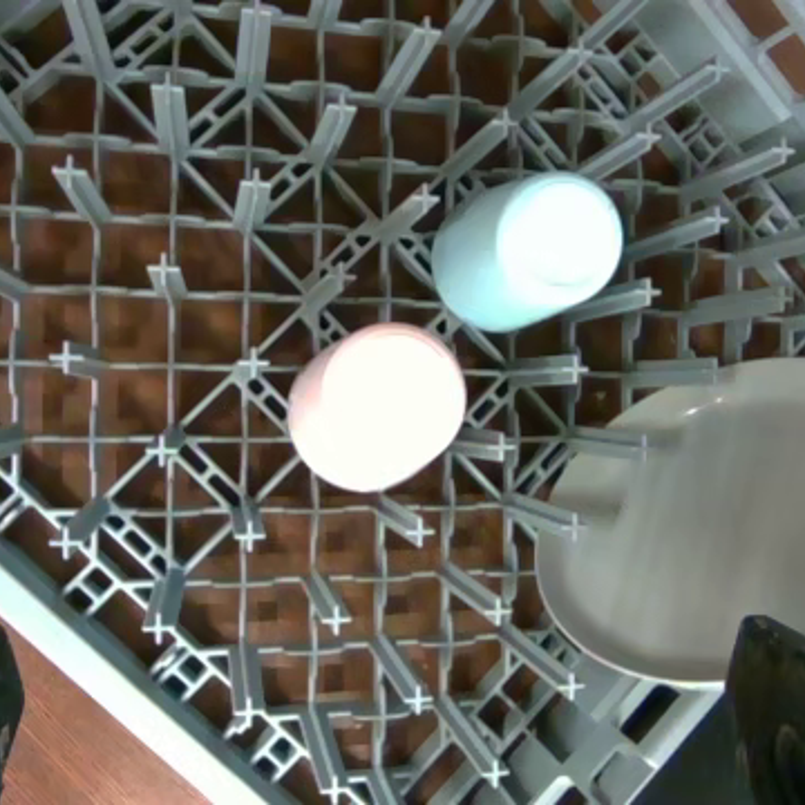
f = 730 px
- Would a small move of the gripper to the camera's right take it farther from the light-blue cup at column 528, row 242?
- no
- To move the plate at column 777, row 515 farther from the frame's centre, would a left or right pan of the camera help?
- left
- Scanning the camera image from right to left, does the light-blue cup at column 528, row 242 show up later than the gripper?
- no
